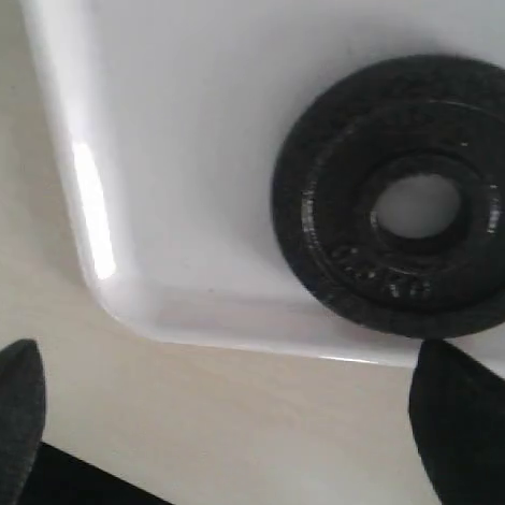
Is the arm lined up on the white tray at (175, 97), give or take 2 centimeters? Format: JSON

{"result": false}

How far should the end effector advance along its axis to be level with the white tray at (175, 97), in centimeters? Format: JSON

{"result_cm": 8.3}

